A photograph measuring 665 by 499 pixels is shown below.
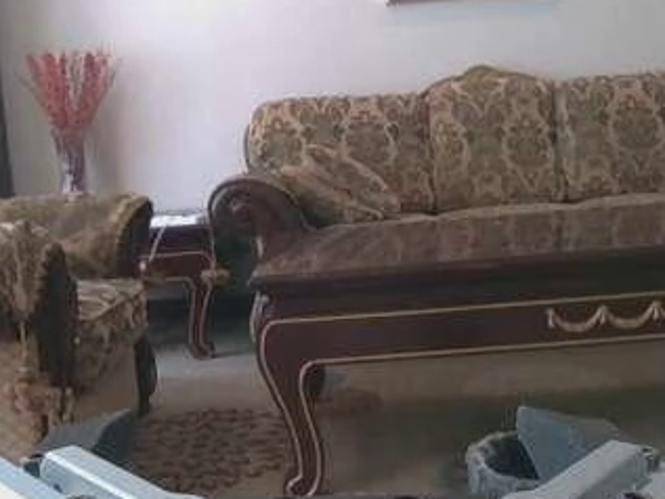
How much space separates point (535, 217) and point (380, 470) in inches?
34.46

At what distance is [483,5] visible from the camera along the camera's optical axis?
12.150ft

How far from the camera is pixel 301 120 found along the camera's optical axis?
345.3 centimetres

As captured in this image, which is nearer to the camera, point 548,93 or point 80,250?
point 80,250

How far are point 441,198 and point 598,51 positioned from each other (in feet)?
3.40

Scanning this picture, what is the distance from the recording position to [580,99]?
3472mm

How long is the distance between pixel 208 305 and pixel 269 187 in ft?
1.62

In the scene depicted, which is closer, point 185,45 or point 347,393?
point 347,393

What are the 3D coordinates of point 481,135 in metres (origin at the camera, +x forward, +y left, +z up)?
(3.463, -0.613, 0.475)

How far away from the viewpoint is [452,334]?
5.774ft

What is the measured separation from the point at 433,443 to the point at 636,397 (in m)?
0.64

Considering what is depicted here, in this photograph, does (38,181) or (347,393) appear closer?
(347,393)

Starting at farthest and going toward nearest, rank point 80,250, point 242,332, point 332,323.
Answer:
point 242,332, point 80,250, point 332,323

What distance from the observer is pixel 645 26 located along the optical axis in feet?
12.23

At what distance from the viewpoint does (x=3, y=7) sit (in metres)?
3.64

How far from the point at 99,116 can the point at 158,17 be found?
520 mm

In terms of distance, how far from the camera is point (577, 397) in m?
2.37

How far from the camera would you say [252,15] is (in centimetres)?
368.0

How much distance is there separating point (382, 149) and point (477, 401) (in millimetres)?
1366

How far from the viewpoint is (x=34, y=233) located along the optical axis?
4.865 feet

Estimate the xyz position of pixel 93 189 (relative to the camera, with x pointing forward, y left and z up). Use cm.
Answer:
(355.3, 104.5, 26.0)

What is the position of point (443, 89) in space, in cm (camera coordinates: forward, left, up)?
(354.4, -46.9, 68.4)

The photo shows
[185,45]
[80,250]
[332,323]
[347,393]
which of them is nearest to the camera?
[332,323]
